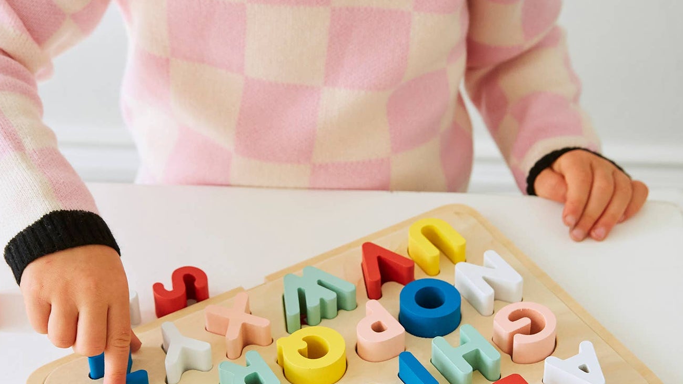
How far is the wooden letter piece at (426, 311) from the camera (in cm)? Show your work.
Edges: (399, 309), (460, 309)
Actual size ≈ 3.8 cm
Size in the image = 460 − 399 = 61 px
Focal length ≈ 1000 px
Distance = focal length × actual size / size in the image = 1000 × 3.8 / 61 = 62.3 cm
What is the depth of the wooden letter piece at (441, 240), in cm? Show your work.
Edges: (435, 217), (435, 276)
Actual size ≈ 3.9 cm
Size in the image = 276 − 217 = 59 px
Distance = focal length × actual size / size in the image = 1000 × 3.9 / 59 = 66.1 cm
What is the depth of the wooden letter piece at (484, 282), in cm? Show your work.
Edges: (461, 294), (515, 270)
Actual size ≈ 3.8 cm
Size in the image = √((515 − 461)² + (294 − 270)²) = 59 px
Distance = focal length × actual size / size in the image = 1000 × 3.8 / 59 = 64.4 cm
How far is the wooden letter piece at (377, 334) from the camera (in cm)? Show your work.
Edges: (376, 300), (376, 362)
Actual size ≈ 3.7 cm
Size in the image = 362 − 300 = 62 px
Distance = focal length × actual size / size in the image = 1000 × 3.7 / 62 = 59.7 cm
